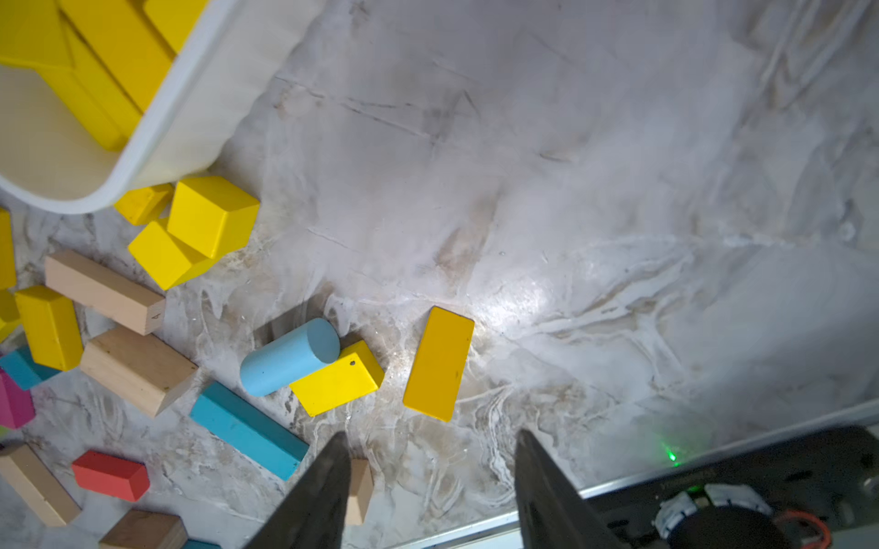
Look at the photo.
Tell me how wide the yellow block at (441,357) is. I need it in mm. A rough figure will do.
Answer: Approximately 29 mm
The white bin — depth, in mm? A rough figure will do.
Answer: Approximately 116 mm
Kindly provide the distance between the yellow block at (441,357) and the teal block at (221,412). I need it in mm. A rough figure will do.
Answer: Approximately 180 mm
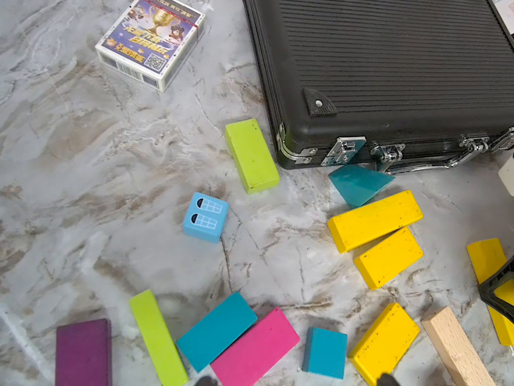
Tell me how wide the yellow building block at (377,355) is. I need it in mm. A rough figure will do.
Answer: Approximately 33 mm
The black case — depth, in mm? A rough figure will do.
Answer: Approximately 301 mm
Kindly provide the distance between the black case at (399,82) and the yellow building block at (377,355). I need it in mm. A rough figure will do.
Answer: Approximately 221 mm
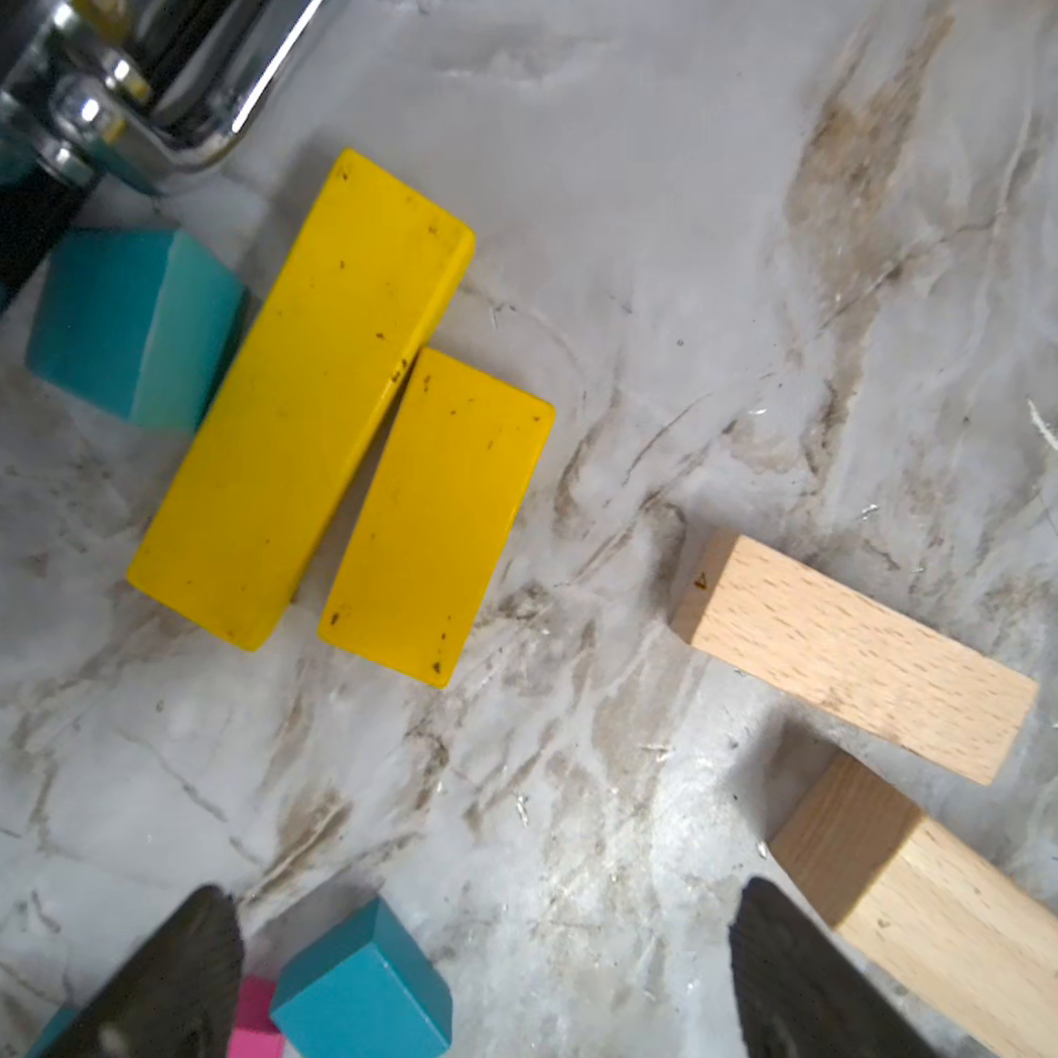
The yellow building block at (380,258) — depth, in mm? A rough figure will do.
Answer: Approximately 129 mm
Kindly provide the distance between the yellow building block at (380,258) and the teal cube at (360,1009). I need it in mm. A rough figure will do.
Answer: Approximately 146 mm
